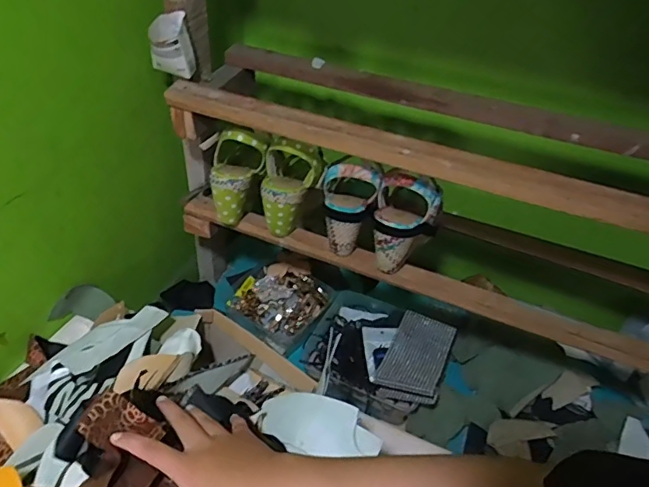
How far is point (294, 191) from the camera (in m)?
0.684
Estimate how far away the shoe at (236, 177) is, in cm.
74.1
